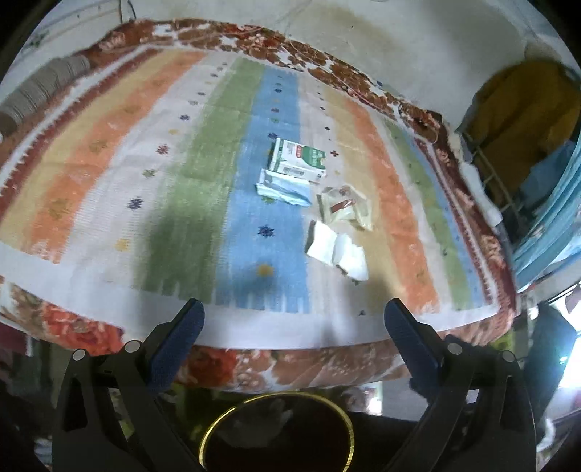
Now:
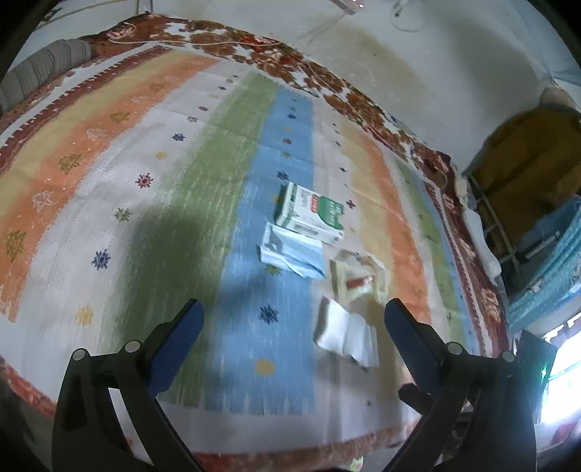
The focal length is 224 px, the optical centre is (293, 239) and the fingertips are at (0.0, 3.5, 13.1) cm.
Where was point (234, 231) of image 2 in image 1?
[236, 175]
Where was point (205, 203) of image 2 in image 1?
[212, 158]
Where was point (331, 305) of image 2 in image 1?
[318, 225]
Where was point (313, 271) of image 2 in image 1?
[301, 200]
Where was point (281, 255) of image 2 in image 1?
[274, 189]
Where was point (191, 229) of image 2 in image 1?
[203, 176]
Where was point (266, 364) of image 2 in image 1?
[266, 267]
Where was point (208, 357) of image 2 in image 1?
[219, 262]
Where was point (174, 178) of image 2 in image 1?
[186, 145]
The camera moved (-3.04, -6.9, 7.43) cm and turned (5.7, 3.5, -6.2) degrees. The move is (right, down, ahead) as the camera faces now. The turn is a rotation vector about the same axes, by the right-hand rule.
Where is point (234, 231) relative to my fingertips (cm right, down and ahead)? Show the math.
In image 1: (236, 175)
Lens distortion: too large to triangulate
Estimated depth ≈ 26.8 cm
Right of the camera ≈ -7.3 cm
Down from the camera ≈ -1.0 cm
From the fingertips = (right, down, depth) − fingertips = (-7.3, -1.0, 26.8) − (0.0, 3.5, 13.1) = (-7.3, -4.5, 13.7) cm
Between the fingers? no
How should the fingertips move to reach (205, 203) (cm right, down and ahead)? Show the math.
In image 1: (212, 158)
Lens distortion: too large to triangulate
Estimated depth ≈ 26.6 cm
Right of the camera ≈ -11.3 cm
Down from the camera ≈ -4.7 cm
From the fingertips = (right, down, depth) − fingertips = (-11.3, -4.7, 26.6) − (0.0, 3.5, 13.1) = (-11.3, -8.2, 13.5) cm
Between the fingers? no
